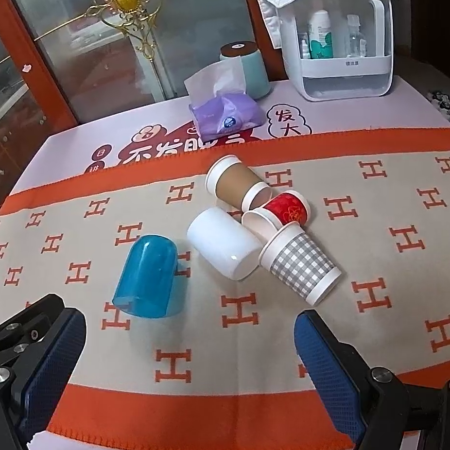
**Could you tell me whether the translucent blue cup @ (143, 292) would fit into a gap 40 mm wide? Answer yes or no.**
No

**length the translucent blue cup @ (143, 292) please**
Roughly 117 mm

